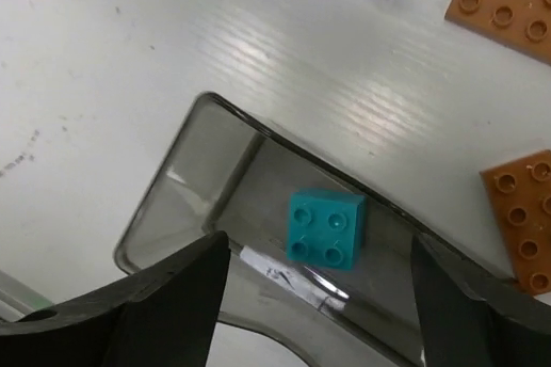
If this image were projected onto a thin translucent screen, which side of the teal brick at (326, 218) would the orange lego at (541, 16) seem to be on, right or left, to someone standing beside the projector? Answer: right
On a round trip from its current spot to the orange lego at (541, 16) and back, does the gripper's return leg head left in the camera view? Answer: yes
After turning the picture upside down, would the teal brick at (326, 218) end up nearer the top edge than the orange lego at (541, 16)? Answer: yes
